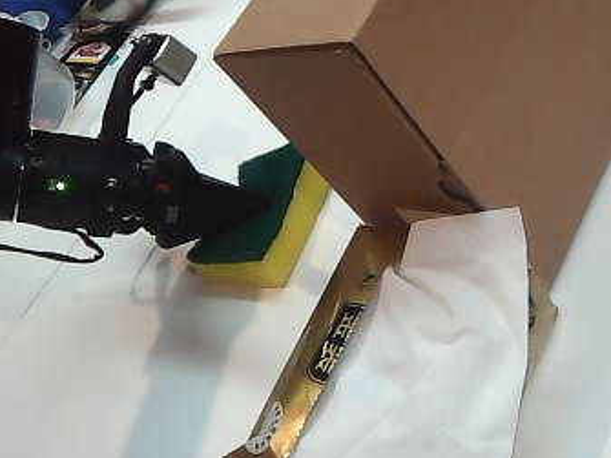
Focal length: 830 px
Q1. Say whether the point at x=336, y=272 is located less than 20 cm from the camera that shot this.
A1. No.

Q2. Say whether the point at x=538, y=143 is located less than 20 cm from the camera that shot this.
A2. No.

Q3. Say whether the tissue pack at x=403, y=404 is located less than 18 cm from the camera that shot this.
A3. No.

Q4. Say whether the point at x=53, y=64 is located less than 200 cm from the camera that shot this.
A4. Yes.

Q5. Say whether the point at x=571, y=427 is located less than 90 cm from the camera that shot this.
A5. Yes.

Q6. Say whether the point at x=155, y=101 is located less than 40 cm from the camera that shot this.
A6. No.

